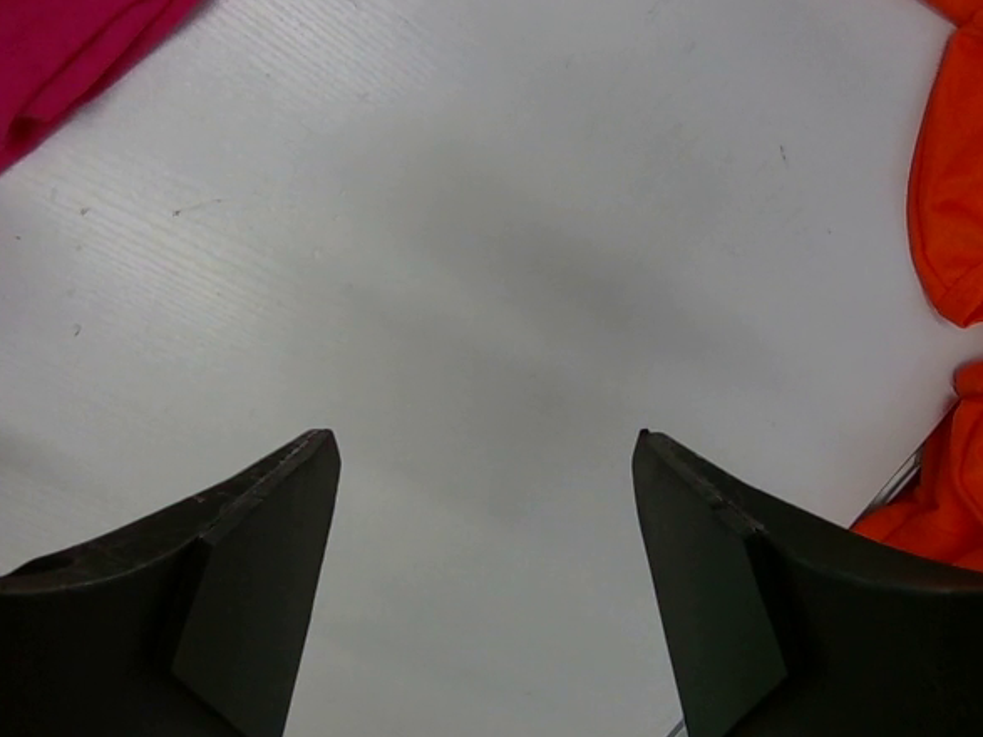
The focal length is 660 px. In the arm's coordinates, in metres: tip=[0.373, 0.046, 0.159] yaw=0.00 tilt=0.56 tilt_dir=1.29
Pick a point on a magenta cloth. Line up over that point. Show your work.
Magenta cloth: pixel (49, 27)
Where the gripper would land: (427, 291)
Error right in the picture ≈ -0.134 m
Error up in the picture ≈ 0.106 m
Picture right, in the arm's axes = (cos(yaw), sin(yaw)) = (cos(0.00), sin(0.00)) = (1.000, 0.000)
Picture up, in the arm's axes = (-sin(yaw), cos(yaw)) = (0.000, 1.000)
Move = error right × picture right + error up × picture up = -0.134 × (1.000, 0.000) + 0.106 × (0.000, 1.000) = (-0.134, 0.106) m
Target = tip + move = (0.373, 0.046) + (-0.134, 0.106) = (0.239, 0.152) m
Distance to move = √((-0.134)² + 0.106²) = 0.171 m
Lined up to begin with (within 0.02 m)? 0.171 ≥ 0.02, so no
